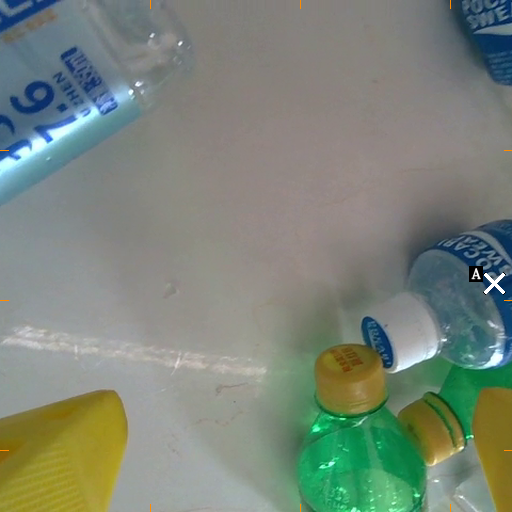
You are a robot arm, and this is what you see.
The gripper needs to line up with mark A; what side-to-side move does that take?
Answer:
83 millimetres to the right
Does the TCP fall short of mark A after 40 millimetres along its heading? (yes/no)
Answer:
yes
